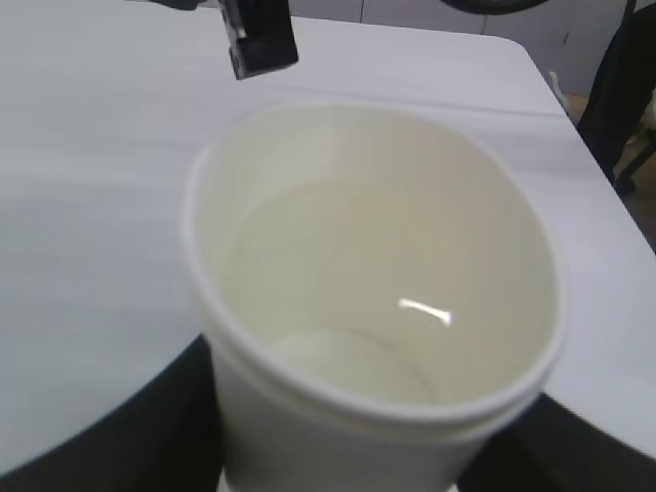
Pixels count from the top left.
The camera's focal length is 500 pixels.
Compare the spot at <534, 149> with the spot at <363, 59>: which one is closer to the camera?
1: the spot at <363, 59>
2: the spot at <534, 149>

2

Estimate the camera's range to the spot at <584, 256>.
1: 4.0 cm
2: 7.4 cm
3: 25.8 cm
4: 13.8 cm

3

Need depth of the spot at <385, 30> from the camera.
1: 73.3 cm
2: 48.5 cm
3: 168.1 cm
4: 111.0 cm

2

Determine whether the spot at <302, 34> is located at a distance greater than 27 cm from the camera.
1: Yes
2: No

1

Along the viewing direction, how far away is the spot at <450, 48>?
1: 46.0 cm
2: 65.2 cm

1

Give me the range from the camera to the spot at <296, 82>.
1: 10.2 cm
2: 75.0 cm
3: 38.6 cm
4: 19.8 cm

3

Next, the distance between the spot at <584, 256> and the spot at <363, 59>.
1: 25.2 cm
2: 13.7 cm
3: 4.1 cm
4: 7.5 cm

1

how far the spot at <385, 30> from the spot at <450, 48>
1: 6.6 cm
2: 4.0 cm

1

